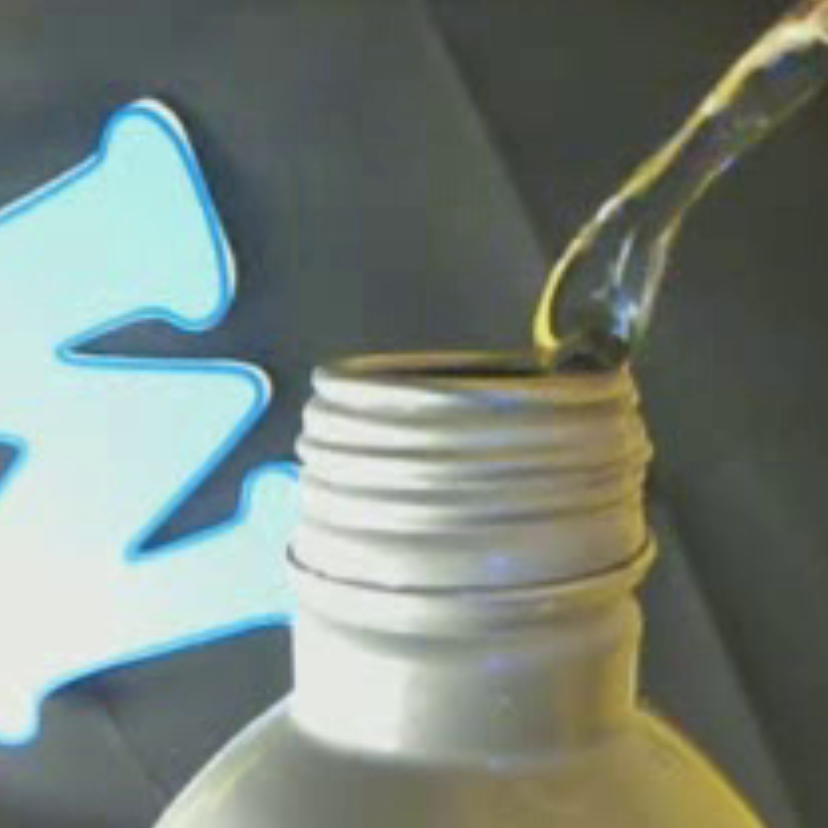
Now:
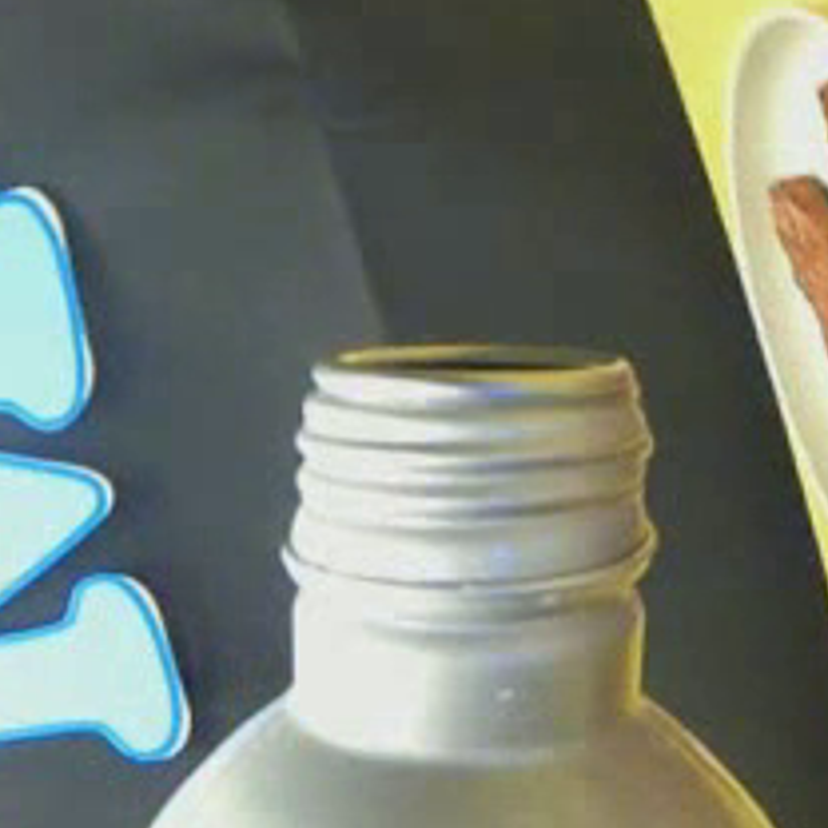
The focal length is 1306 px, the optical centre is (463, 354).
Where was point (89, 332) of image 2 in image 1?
[226, 227]
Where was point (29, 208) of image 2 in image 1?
[151, 119]
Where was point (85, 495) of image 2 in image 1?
[243, 388]
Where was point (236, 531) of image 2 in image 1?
hidden
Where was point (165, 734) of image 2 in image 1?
hidden
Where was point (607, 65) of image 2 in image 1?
out of view
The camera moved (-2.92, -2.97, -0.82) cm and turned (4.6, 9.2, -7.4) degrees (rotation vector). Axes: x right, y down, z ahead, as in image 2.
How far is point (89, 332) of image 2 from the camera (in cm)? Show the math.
Same point in image 1: (226, 227)
Lens distortion: too large to triangulate
Estimated depth ≈ 68.7 cm
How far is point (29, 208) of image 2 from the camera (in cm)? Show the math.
Same point in image 1: (151, 119)
Lens distortion: too large to triangulate
Estimated depth ≈ 69.9 cm
